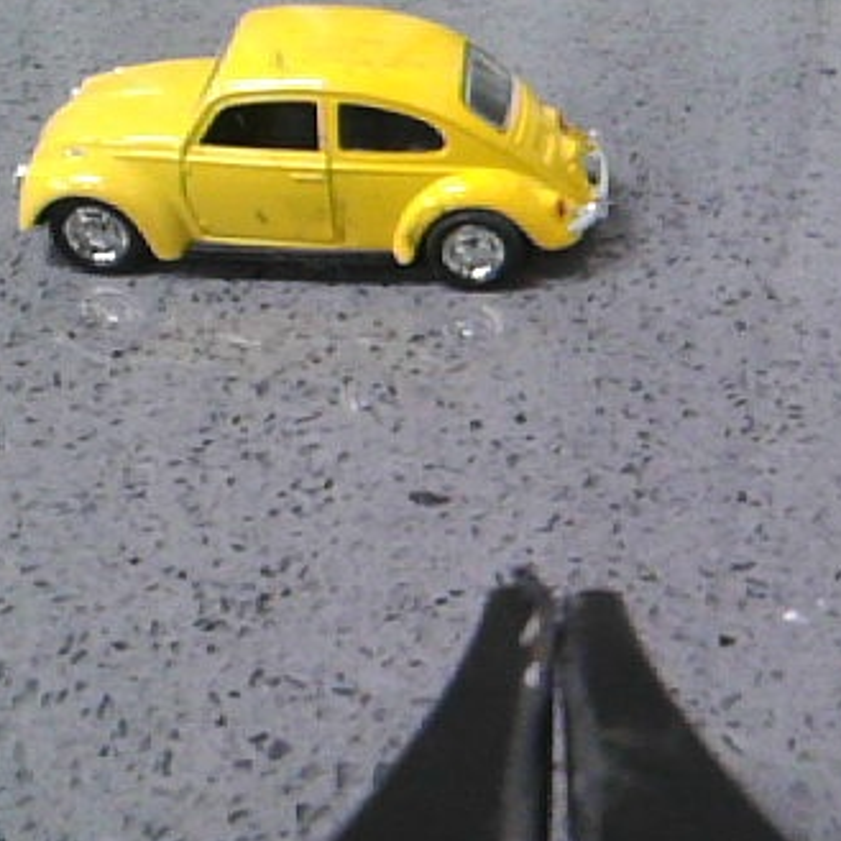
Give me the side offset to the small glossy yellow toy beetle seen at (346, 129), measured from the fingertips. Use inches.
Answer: 1.4 in left
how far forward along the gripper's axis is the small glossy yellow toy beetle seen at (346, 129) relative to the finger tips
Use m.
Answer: 0.120 m
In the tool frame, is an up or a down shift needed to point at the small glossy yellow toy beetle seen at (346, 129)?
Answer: up
